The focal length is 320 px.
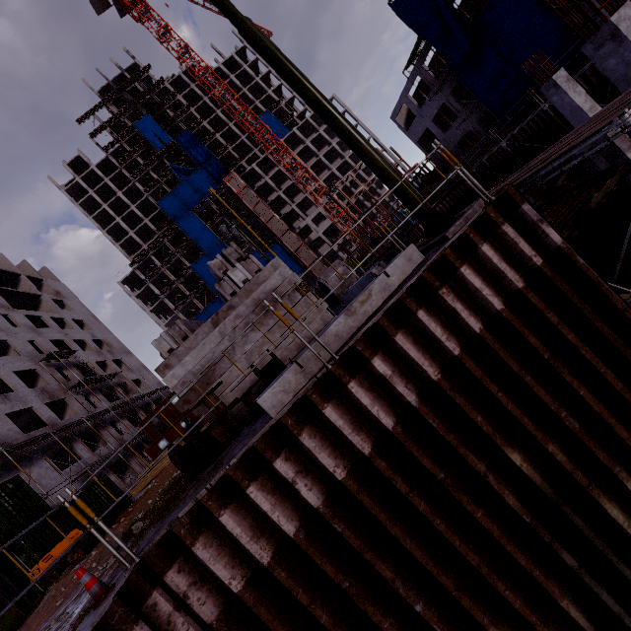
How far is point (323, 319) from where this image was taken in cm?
797

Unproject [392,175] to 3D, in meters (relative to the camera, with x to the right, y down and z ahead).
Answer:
(1.50, -2.73, 6.12)

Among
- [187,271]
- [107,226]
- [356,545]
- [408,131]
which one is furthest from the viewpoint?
[107,226]

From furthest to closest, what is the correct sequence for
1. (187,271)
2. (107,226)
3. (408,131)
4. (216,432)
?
(107,226)
(187,271)
(408,131)
(216,432)

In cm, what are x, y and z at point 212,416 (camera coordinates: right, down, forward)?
(-237, 233, 727)

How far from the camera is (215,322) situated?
761 cm

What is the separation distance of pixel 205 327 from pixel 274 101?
282ft

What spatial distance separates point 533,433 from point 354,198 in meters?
73.0

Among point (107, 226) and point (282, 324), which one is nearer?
point (282, 324)

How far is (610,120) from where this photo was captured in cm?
400

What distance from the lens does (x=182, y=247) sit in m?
62.8

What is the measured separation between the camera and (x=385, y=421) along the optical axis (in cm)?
460

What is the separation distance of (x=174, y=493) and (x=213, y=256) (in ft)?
199

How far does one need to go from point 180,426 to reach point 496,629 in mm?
31656

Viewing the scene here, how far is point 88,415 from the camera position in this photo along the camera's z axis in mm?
28609

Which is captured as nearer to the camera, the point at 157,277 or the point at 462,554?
the point at 462,554

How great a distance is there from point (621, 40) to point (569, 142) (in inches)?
130

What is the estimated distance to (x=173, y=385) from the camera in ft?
24.2

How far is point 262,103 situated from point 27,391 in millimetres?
73207

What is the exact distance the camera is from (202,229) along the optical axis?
2452 inches

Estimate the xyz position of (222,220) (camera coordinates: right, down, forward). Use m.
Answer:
(-19.29, -19.70, 65.31)

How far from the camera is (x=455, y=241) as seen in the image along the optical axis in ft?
16.5

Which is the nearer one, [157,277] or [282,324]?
[282,324]
